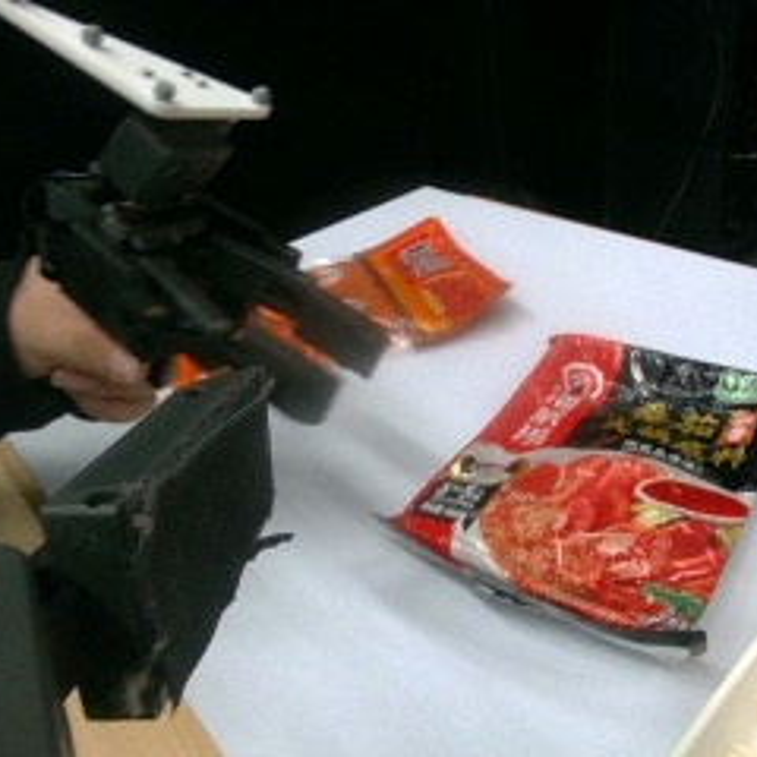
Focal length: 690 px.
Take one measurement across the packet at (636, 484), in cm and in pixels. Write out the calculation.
Physical size ≈ 13.6 cm
Edge pixels: (487, 426), (739, 525)
Size in the image = sqrt((739 - 487)^2 + (525 - 426)^2) = 271 px
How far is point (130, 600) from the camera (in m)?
0.06
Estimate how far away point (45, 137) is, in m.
1.04
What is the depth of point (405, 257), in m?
0.63
